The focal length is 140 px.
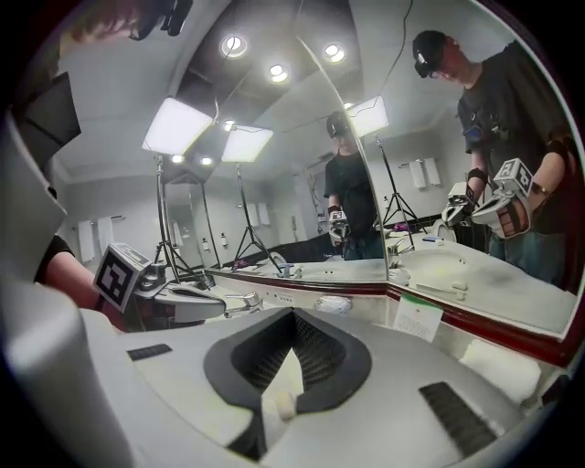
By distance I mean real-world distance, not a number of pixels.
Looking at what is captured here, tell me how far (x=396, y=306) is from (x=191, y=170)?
1799mm

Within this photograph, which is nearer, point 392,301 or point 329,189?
point 392,301

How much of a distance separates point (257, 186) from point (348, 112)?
2.167 metres

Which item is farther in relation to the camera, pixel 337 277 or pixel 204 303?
pixel 337 277

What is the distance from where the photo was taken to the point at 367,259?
2.897ft

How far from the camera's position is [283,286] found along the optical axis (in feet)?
1.656

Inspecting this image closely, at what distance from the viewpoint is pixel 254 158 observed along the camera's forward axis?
1083mm

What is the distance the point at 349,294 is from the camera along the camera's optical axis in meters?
0.343

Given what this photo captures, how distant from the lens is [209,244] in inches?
61.56

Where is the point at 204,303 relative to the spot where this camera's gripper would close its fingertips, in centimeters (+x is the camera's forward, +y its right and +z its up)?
(5.8, -12.2, -4.2)

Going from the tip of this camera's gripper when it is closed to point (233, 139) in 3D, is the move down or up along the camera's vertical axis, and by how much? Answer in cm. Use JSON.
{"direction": "up", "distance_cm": 71.0}

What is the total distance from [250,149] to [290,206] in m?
1.324

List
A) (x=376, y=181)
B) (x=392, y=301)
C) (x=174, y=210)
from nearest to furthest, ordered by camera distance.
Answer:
(x=392, y=301), (x=174, y=210), (x=376, y=181)

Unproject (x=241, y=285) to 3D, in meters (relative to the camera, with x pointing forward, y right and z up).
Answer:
(0.730, -0.301, -0.281)

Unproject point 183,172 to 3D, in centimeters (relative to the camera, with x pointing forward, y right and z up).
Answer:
(111.7, -115.5, 66.5)

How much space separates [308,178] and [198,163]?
1.807 metres

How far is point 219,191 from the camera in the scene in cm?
171.5

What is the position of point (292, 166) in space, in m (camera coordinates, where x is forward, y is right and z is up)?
(2.123, -0.044, 1.149)

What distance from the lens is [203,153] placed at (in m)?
1.012

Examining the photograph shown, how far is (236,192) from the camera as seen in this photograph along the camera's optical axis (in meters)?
1.896

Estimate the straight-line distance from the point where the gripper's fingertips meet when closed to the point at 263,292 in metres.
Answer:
0.556

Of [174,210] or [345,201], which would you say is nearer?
[345,201]

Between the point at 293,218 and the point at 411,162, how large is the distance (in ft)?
6.462

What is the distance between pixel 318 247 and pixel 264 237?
0.951 metres

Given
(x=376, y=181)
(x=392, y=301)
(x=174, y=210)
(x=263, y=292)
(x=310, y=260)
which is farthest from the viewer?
(x=310, y=260)

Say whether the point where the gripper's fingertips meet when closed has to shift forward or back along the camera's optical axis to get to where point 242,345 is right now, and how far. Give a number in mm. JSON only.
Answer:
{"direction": "back", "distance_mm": 52}

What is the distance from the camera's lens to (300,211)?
214.6 centimetres
